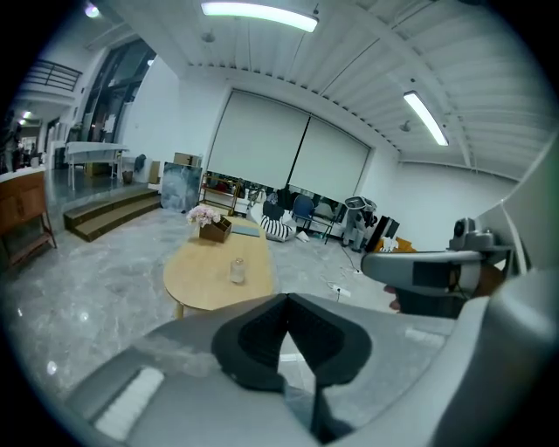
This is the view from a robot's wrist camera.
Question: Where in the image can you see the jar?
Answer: 238,271

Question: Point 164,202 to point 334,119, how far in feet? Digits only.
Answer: 12

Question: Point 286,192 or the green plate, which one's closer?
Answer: green plate not visible

